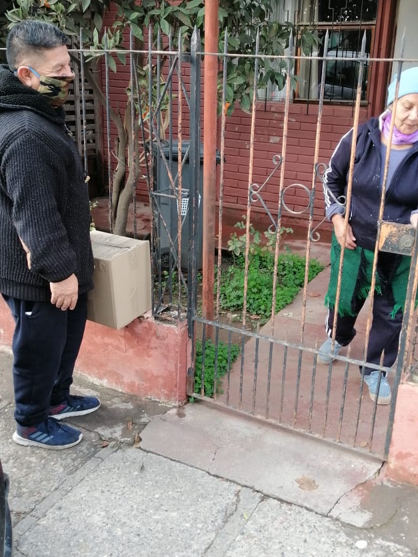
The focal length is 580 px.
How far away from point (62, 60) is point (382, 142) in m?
1.56

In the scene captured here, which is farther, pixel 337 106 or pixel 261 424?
pixel 337 106

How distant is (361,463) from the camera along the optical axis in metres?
2.81

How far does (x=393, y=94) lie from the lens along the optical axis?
266 cm

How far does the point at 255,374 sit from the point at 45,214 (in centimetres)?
136

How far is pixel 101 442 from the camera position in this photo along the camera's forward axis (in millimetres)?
3031

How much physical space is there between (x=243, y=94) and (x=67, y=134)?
5.85 feet

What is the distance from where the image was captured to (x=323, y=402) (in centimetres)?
330

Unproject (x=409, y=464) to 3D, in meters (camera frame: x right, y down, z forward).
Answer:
(0.91, 0.84, 2.59)

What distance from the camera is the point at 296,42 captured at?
16.8 ft

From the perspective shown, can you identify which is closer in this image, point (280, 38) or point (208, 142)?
point (208, 142)

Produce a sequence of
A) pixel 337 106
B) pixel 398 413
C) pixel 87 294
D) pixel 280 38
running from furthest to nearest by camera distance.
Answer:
pixel 337 106
pixel 280 38
pixel 87 294
pixel 398 413

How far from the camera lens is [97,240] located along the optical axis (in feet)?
10.2

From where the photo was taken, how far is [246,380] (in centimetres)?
355

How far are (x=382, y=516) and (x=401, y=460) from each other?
266 mm

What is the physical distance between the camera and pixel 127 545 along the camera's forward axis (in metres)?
2.37

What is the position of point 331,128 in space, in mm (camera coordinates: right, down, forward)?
(1270, -1557, 5945)

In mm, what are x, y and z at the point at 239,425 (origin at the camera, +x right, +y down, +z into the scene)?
(167, 797, 3132)

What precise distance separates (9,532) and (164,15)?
3.21 metres

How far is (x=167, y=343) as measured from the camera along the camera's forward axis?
126 inches

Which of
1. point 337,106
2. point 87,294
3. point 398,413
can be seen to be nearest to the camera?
point 398,413

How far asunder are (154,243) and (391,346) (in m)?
1.46
